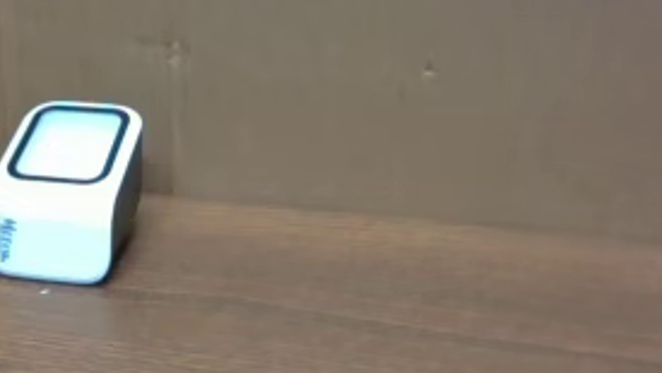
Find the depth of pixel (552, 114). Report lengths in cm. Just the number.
61.0
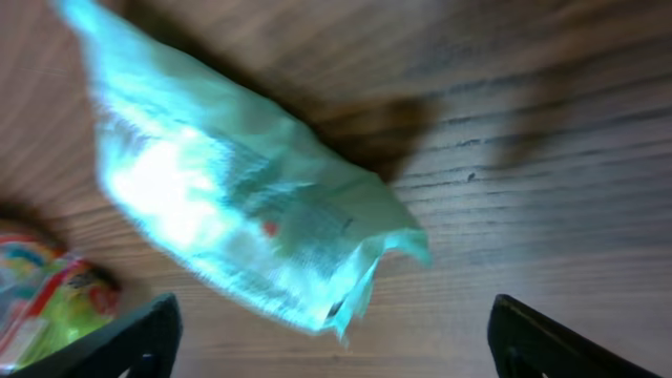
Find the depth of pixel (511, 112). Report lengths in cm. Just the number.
9.1
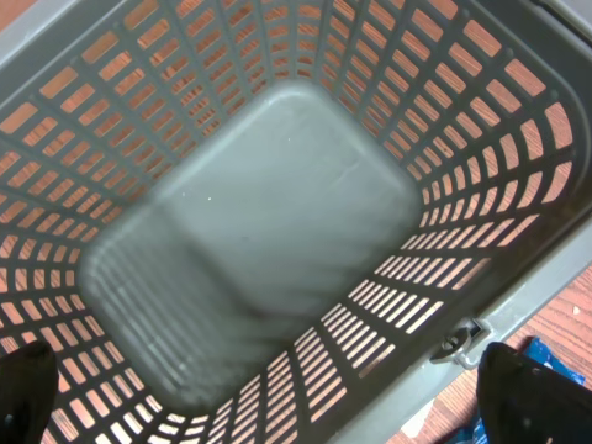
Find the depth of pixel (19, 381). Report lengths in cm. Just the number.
7.2
